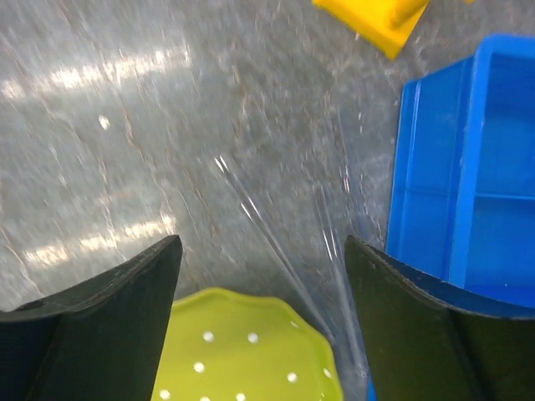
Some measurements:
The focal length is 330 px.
1. Am I, at my fingertips, closer than 90 mm to the green plate located at (242, 351)?
A: No
B: Yes
A
